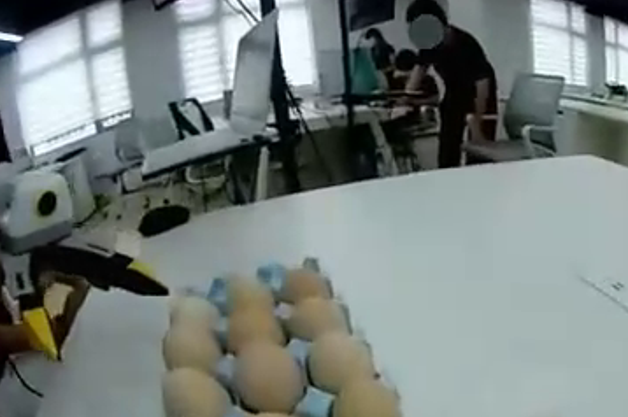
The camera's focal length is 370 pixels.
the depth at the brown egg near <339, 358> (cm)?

22.1 cm

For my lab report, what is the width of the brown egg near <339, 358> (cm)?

4.0 cm

